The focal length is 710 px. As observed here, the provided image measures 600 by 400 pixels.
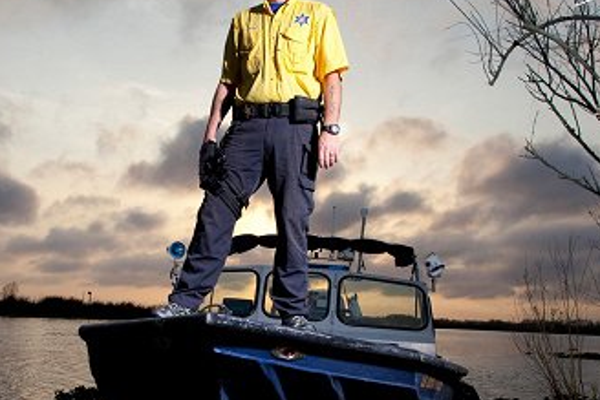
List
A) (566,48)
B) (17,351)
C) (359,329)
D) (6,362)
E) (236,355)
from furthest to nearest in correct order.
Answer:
1. (17,351)
2. (6,362)
3. (566,48)
4. (359,329)
5. (236,355)

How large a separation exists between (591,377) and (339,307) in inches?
1475

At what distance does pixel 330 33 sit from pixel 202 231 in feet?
6.16

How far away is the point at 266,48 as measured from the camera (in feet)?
19.2

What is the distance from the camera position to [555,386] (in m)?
10.2

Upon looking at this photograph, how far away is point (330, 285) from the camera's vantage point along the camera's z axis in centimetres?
892

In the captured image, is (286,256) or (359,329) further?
(359,329)

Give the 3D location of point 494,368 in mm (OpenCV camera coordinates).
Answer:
(11628, 10274, 44941)

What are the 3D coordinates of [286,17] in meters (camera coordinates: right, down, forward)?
(-0.13, -1.46, 5.92)

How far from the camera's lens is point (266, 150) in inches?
226

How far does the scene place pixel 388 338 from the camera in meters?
9.06

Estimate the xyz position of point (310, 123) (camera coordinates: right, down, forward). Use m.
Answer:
(0.06, -0.60, 5.77)

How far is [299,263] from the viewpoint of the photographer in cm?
580

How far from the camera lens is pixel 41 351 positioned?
32603 mm

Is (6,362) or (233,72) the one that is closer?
(233,72)

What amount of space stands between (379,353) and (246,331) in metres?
1.38

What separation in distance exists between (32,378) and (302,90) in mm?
18071

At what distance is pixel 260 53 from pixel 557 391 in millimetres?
6902

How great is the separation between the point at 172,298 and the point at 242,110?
163 cm

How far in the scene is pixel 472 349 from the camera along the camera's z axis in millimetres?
80495

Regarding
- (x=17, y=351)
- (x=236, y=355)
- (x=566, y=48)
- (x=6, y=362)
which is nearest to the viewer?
(x=236, y=355)

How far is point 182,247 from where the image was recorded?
25.0ft
